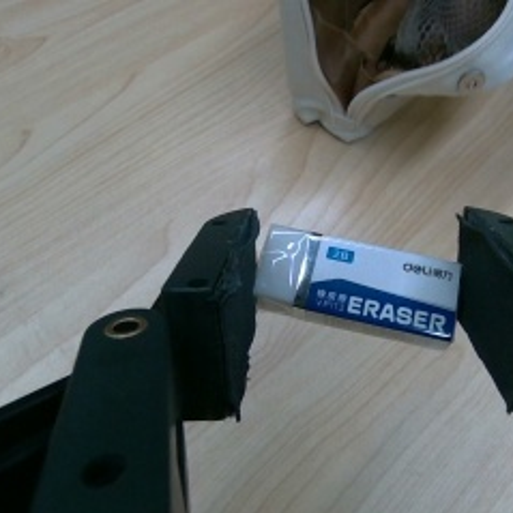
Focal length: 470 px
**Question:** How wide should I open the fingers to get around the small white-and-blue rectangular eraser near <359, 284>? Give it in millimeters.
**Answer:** 18 mm

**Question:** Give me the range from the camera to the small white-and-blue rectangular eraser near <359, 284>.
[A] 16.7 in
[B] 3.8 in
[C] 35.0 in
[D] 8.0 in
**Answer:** B

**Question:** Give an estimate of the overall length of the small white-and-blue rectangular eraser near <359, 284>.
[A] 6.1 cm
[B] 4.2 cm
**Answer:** B

